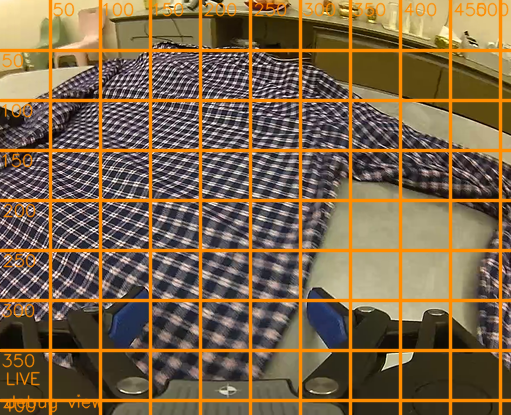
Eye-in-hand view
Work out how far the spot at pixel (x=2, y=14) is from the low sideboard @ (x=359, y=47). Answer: Approximately 314.1 cm
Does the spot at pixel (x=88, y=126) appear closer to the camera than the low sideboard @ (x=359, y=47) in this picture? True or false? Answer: True
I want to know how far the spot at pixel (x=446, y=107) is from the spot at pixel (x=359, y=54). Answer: Approximately 46.1 cm
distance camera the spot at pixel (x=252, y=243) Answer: Approximately 18.5 cm
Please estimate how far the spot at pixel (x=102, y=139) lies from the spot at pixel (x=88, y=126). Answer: Approximately 4.4 cm
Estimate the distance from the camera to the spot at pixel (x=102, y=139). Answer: Approximately 28.0 cm
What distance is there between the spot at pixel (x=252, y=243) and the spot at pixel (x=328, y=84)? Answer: Approximately 26.0 cm
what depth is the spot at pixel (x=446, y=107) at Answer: Approximately 120.8 cm
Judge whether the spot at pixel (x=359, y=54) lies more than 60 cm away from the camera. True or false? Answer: True
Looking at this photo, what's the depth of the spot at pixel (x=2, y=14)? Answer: Approximately 188.6 cm
